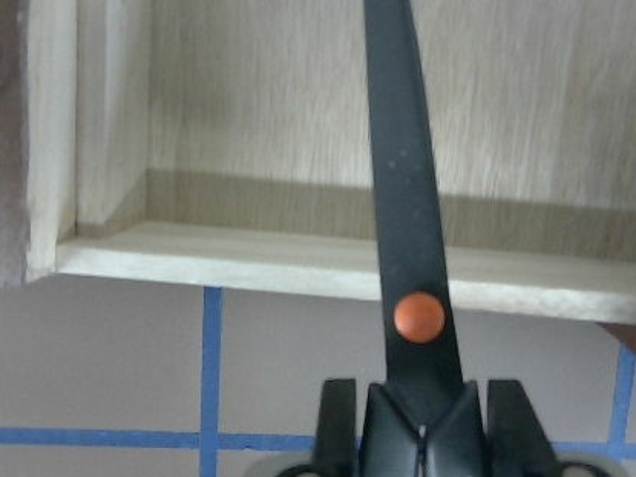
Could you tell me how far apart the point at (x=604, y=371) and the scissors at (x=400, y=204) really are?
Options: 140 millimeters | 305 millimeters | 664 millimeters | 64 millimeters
305 millimeters
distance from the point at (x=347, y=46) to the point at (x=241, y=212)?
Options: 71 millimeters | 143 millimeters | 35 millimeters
71 millimeters
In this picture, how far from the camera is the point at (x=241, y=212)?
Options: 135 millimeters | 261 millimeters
261 millimeters
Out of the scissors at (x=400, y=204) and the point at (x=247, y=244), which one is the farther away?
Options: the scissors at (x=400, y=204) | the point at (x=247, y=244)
the point at (x=247, y=244)
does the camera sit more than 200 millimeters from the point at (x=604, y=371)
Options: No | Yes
Yes
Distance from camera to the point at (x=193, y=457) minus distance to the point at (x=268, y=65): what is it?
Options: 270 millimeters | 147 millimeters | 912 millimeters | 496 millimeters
147 millimeters
